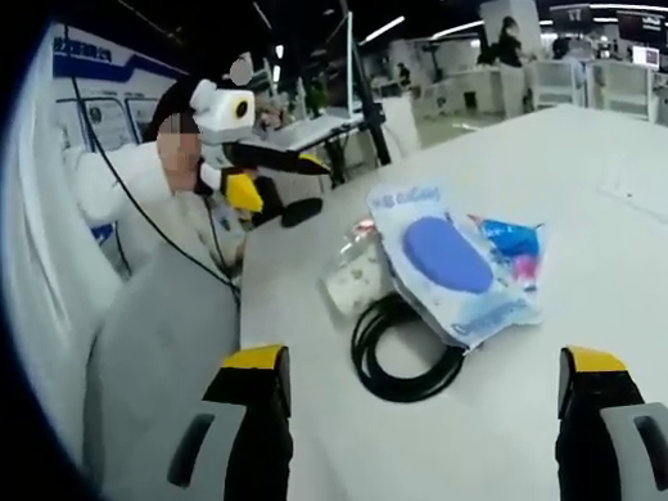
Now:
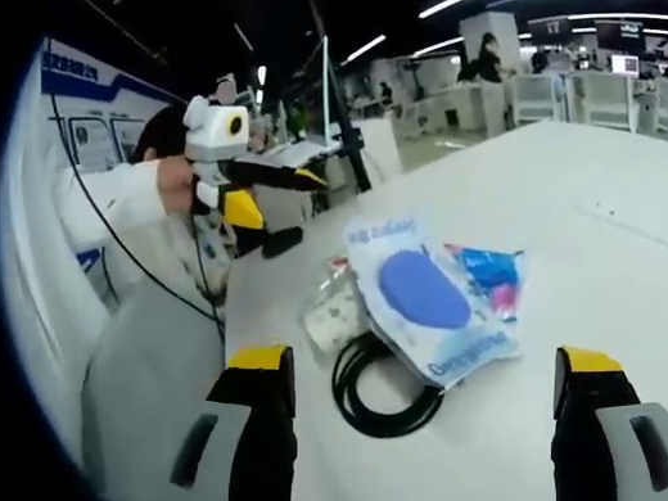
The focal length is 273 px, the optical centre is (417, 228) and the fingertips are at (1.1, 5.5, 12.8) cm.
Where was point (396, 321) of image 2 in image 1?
[421, 282]
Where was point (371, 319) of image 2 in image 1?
[397, 279]
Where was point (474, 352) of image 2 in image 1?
[497, 315]
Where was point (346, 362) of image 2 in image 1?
[365, 326]
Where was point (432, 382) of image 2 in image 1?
[456, 341]
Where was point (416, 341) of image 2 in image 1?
[441, 301]
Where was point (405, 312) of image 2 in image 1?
[429, 274]
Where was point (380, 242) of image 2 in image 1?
[405, 207]
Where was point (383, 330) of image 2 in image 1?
[408, 290]
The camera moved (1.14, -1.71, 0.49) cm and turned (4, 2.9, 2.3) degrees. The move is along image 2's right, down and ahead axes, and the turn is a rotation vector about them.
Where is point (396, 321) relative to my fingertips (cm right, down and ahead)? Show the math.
In image 1: (421, 282)
Lens distortion: too large to triangulate
Depth by eye ≈ 21.6 cm
Right of the camera ≈ -1.8 cm
Down from the camera ≈ 7.7 cm
From the fingertips = (right, down, depth) - fingertips = (-1.8, 7.7, 21.6) - (1.1, 5.5, 12.8) = (-2.9, 2.2, 8.8) cm
Is that point where the fingertips would close? no
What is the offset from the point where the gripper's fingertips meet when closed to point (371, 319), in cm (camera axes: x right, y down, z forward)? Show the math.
In image 1: (397, 279)
Lens distortion: too large to triangulate
Depth by eye ≈ 21.5 cm
Right of the camera ≈ -3.8 cm
Down from the camera ≈ 7.5 cm
From the fingertips = (right, down, depth) - fingertips = (-3.8, 7.5, 21.5) - (1.1, 5.5, 12.8) = (-4.9, 2.0, 8.7) cm
Is that point where the fingertips would close? no
